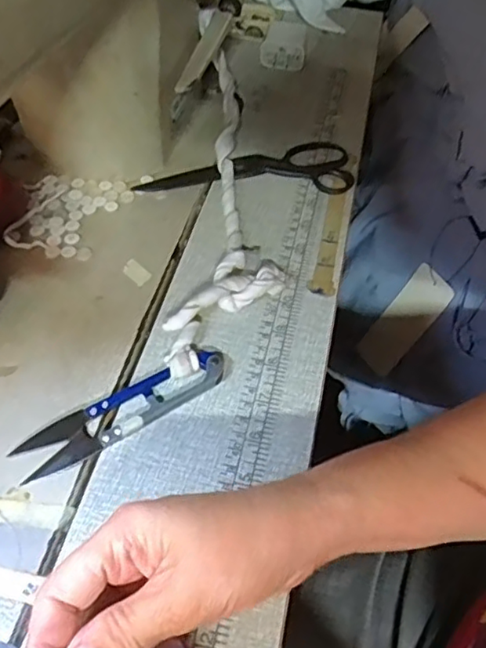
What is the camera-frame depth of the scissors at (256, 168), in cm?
48.4
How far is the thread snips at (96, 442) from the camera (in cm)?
33.5
